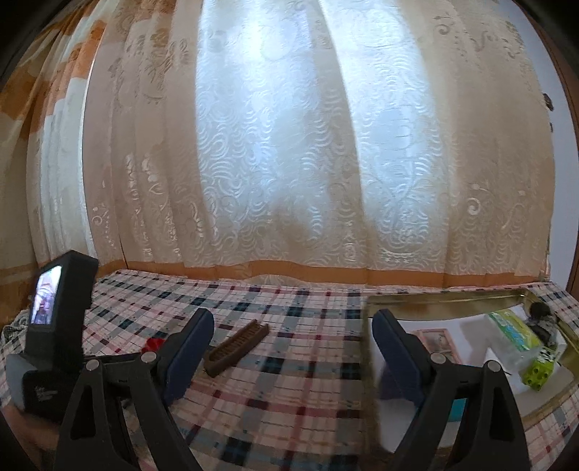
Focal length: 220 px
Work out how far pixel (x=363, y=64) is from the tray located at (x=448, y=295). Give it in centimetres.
35.9
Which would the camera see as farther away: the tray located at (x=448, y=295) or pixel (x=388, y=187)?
pixel (x=388, y=187)
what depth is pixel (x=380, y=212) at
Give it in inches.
12.9
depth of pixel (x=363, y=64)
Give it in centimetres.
24.2
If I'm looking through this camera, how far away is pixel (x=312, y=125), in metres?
0.290
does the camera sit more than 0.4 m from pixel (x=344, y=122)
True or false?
False.
